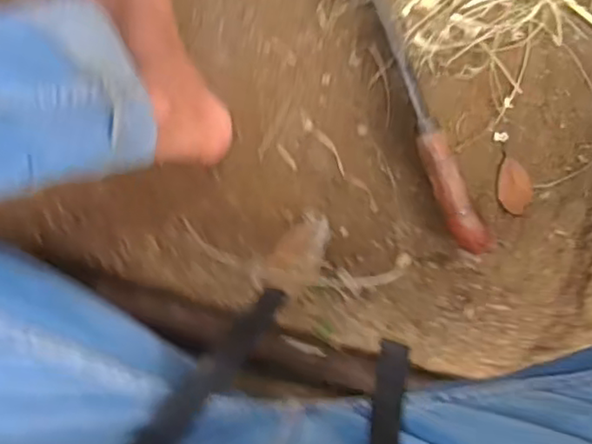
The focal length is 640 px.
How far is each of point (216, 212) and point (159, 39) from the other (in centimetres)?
18.4

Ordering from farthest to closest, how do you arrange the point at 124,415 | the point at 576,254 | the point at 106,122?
1. the point at 576,254
2. the point at 106,122
3. the point at 124,415

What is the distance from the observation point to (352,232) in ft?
2.165

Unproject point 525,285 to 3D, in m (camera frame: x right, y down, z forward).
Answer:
(0.235, 0.065, 0.630)

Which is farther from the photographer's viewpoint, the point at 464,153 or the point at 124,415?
the point at 464,153

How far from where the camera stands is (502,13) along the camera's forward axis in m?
0.578

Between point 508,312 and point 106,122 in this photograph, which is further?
point 508,312

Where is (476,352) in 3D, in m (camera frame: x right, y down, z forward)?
(0.189, 0.135, 0.653)

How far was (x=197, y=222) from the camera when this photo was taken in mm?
686

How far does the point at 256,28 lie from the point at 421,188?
0.747 ft

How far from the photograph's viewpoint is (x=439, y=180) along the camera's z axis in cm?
56.8

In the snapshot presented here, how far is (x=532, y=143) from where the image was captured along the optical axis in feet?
1.951

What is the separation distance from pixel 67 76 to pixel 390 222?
32.4 centimetres

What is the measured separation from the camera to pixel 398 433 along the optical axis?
414 mm

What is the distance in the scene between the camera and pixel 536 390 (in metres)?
0.417

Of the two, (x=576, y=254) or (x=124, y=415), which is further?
(x=576, y=254)

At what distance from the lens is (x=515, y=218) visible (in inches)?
24.19

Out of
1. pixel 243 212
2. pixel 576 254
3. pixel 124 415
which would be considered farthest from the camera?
pixel 243 212

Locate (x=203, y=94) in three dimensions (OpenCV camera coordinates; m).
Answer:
(-0.081, -0.117, 0.594)

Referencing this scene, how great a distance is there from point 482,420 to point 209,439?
0.172 metres

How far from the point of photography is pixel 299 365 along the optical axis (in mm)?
637

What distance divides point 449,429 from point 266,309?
18.9 centimetres

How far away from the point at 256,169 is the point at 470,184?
217 mm
